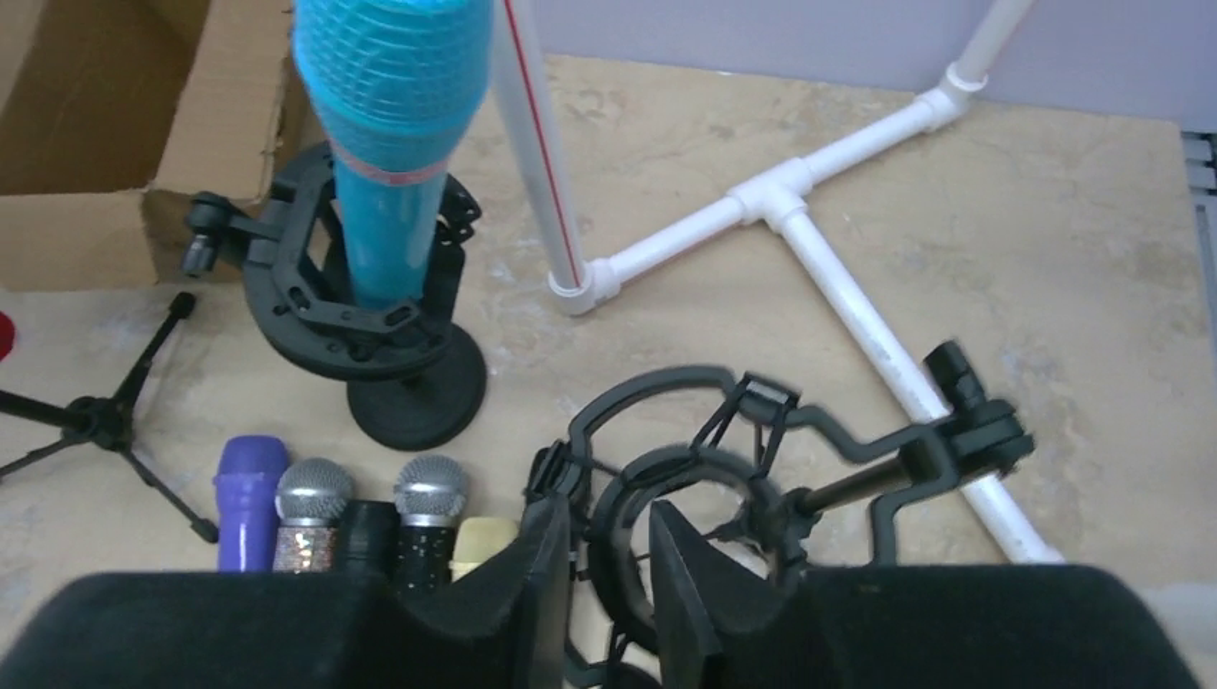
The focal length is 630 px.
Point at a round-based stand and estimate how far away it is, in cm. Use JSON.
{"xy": [412, 412], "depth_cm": 47.5}
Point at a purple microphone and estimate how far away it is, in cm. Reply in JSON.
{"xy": [256, 452], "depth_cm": 44.3}
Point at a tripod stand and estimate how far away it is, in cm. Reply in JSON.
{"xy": [95, 419], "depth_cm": 45.2}
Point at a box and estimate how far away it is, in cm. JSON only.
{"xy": [154, 108], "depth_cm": 57.0}
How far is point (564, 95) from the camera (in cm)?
58.7
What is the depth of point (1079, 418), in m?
0.466
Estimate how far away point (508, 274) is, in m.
0.527
